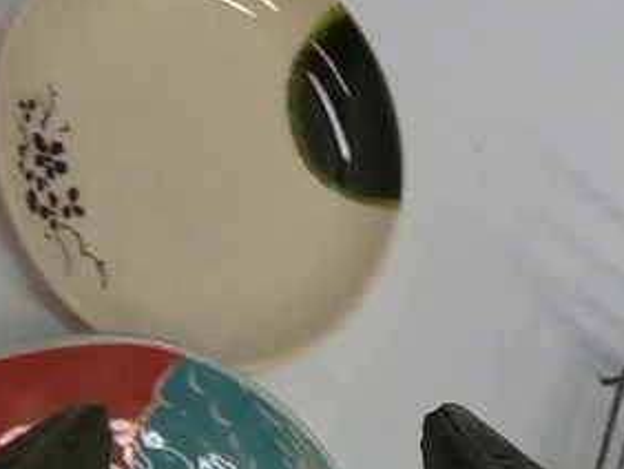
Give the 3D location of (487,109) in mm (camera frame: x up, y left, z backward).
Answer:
(53, -75, -381)

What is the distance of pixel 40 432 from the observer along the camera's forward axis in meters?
0.12

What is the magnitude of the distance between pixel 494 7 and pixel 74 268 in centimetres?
22.5

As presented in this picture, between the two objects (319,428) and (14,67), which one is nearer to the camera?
(14,67)

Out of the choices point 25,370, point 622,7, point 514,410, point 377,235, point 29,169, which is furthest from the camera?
point 622,7

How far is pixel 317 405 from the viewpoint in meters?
0.31

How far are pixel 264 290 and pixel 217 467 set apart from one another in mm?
66

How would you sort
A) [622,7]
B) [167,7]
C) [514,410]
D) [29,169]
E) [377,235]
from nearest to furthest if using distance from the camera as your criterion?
[29,169], [167,7], [377,235], [514,410], [622,7]

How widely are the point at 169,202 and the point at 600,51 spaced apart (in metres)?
0.24

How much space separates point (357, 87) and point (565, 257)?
0.14 metres

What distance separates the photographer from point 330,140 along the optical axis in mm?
326

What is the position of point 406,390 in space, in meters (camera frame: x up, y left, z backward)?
(-0.062, -0.037, -0.337)

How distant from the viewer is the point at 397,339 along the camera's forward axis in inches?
13.30

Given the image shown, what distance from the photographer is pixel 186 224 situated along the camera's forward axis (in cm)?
29.4

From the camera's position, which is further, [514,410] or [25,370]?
[514,410]

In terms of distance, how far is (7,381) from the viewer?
235 mm

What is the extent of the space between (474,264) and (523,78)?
91mm

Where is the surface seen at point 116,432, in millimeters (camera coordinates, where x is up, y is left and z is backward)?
(-60, 60, -259)

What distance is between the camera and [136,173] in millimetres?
287

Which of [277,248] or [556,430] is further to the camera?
[556,430]

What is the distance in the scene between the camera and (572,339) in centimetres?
39.4

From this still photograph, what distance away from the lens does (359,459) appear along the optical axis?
0.32 m

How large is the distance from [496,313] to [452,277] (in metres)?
0.03
